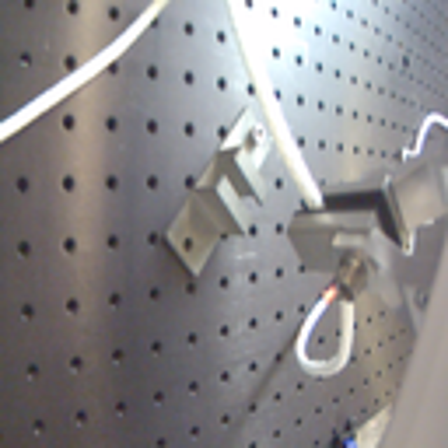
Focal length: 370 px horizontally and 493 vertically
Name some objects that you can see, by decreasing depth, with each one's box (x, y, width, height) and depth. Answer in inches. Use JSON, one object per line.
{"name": "metal bracket", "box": [164, 108, 106, 168], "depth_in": 8.6}
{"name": "white cable", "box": [0, 0, 168, 144], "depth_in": 7.5}

